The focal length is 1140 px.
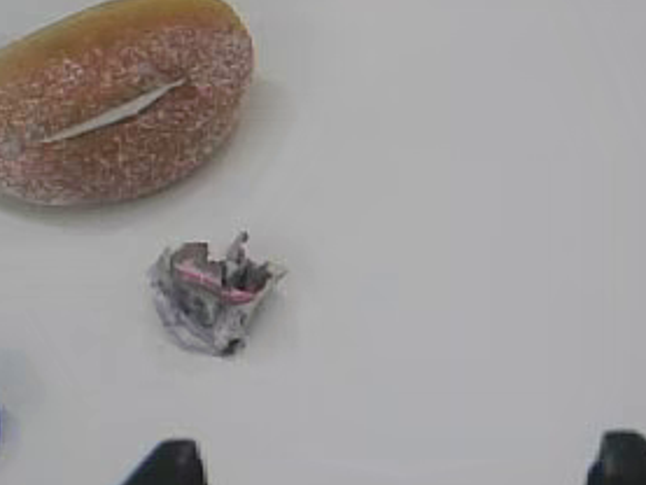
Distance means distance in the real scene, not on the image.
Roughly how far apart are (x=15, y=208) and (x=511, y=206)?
0.18 metres

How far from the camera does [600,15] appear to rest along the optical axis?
48.8cm

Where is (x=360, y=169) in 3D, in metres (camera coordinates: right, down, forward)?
(0.014, -0.028, 0.440)

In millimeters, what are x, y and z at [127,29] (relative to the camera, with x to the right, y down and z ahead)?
(-68, -74, 404)

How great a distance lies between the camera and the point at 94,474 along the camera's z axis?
14.49 inches

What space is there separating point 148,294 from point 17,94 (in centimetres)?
8.1

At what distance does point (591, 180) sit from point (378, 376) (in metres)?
0.12

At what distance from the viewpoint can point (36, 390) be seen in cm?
38.7

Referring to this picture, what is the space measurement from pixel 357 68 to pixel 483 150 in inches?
2.66

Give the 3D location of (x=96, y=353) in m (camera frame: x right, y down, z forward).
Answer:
(-0.076, 0.037, 0.395)

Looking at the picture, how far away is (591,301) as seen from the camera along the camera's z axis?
398mm

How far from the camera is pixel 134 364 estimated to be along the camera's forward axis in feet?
1.28

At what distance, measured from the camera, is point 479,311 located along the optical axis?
39.8cm

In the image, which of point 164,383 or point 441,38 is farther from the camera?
point 441,38

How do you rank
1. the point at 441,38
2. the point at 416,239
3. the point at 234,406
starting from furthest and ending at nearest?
the point at 441,38 → the point at 416,239 → the point at 234,406

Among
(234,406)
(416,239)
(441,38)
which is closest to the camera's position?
(234,406)

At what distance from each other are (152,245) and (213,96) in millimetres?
59

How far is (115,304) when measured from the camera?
407mm

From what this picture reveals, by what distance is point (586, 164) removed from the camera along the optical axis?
0.44m

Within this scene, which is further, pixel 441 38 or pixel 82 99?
pixel 441 38

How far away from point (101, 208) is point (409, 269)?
0.12 m

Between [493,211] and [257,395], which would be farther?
[493,211]

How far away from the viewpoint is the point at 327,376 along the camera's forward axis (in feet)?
1.26
